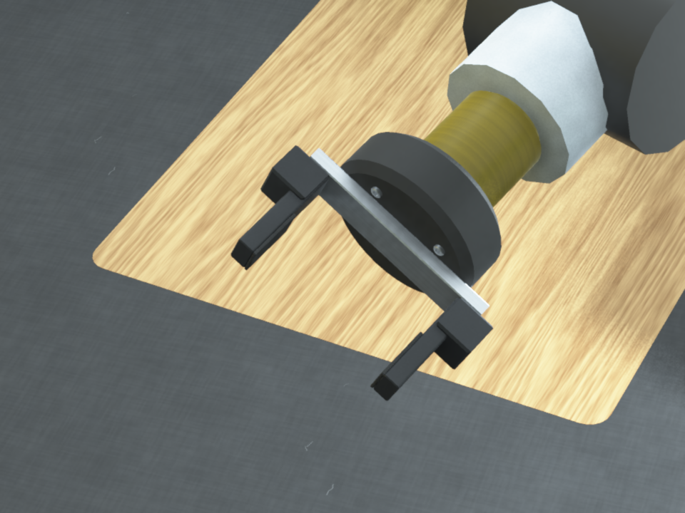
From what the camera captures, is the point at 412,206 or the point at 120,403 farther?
the point at 120,403

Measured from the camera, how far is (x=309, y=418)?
4.379 feet

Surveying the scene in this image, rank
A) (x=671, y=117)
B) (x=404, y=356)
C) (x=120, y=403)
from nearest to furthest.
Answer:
(x=404, y=356)
(x=671, y=117)
(x=120, y=403)

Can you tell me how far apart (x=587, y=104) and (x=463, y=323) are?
0.109 metres

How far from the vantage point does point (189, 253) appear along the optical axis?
1.456 metres

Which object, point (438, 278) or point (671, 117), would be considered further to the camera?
point (671, 117)

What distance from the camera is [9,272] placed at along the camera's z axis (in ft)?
4.749

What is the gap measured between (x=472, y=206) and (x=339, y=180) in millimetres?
55

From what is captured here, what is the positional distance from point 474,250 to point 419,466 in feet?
1.485

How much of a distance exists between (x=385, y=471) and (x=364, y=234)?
429mm

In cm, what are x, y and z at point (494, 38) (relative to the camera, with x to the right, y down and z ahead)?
(6.3, -9.1, 91.5)

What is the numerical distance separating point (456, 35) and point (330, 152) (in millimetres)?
168

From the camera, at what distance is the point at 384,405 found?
1.341 metres

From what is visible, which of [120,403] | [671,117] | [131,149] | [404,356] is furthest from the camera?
[131,149]

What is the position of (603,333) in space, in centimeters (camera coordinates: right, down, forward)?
(16.5, 4.8, 138.4)

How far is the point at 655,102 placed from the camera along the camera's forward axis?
3.009 feet

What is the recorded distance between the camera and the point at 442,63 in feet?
5.287

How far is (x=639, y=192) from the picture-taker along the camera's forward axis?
149.1 cm

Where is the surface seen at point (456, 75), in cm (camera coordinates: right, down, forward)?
(4.8, -7.6, 91.9)

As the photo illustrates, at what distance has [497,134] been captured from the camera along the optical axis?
892 mm

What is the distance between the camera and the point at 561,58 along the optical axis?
90.0 centimetres

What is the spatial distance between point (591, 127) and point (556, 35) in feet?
0.133

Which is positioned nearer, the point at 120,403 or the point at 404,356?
the point at 404,356
